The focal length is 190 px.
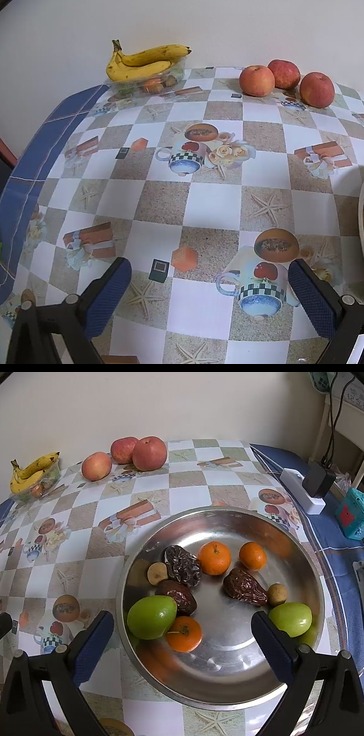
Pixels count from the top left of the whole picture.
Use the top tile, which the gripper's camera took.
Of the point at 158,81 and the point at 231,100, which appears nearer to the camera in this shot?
the point at 231,100

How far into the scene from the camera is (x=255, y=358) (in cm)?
11.9

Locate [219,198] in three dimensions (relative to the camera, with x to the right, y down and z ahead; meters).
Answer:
(0.047, 0.021, 0.234)

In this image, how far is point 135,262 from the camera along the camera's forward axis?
0.683 feet

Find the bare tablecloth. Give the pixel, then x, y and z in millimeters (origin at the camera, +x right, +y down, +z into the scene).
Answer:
[211, 202], at (36, 26, 232)

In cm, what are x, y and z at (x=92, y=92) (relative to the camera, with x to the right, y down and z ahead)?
(-30.7, -30.3, 53.7)

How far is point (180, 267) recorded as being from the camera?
0.19 m

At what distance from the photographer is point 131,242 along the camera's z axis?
0.734 ft

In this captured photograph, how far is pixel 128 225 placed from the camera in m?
0.24

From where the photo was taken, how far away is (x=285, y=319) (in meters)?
0.14

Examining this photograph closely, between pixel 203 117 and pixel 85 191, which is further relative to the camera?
pixel 203 117

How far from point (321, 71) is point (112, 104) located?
565 mm

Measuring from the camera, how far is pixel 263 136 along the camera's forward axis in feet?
0.90

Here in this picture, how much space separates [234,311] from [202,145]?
0.23 meters

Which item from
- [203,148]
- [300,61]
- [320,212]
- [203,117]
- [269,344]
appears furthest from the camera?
[300,61]

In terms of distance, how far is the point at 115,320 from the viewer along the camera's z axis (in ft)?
0.56

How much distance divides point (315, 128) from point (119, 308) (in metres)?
0.40

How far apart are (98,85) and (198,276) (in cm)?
67.2
